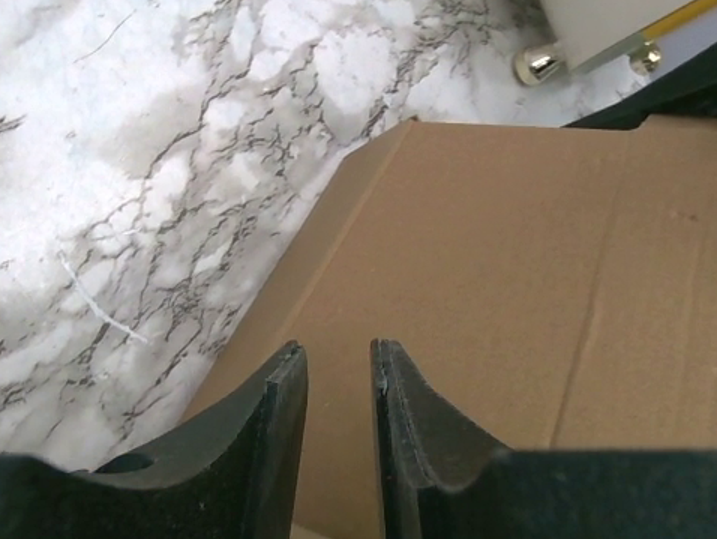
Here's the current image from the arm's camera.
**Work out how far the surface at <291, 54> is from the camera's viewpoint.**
Roughly 29.0 cm

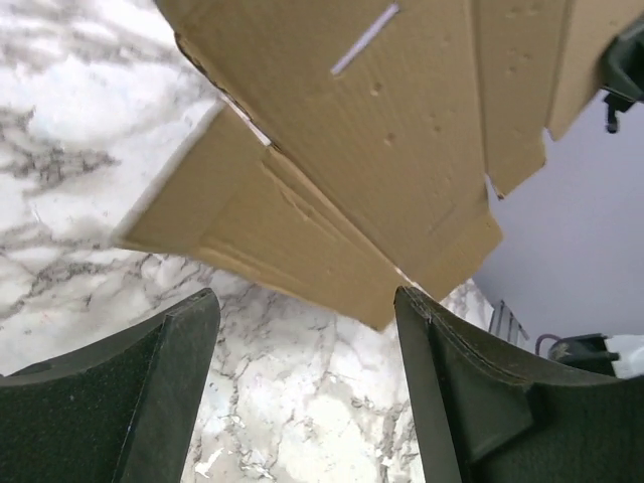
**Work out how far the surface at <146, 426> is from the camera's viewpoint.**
Roughly 8.8 cm

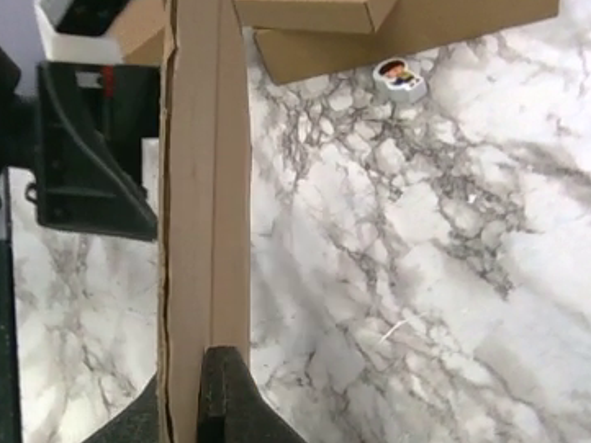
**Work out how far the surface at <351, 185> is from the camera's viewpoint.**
Roughly 54.3 cm

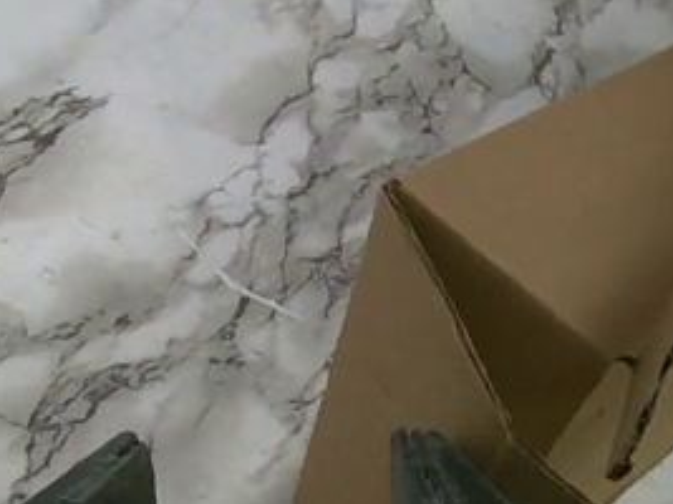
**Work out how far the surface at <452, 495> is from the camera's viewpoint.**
Roughly 11.2 cm

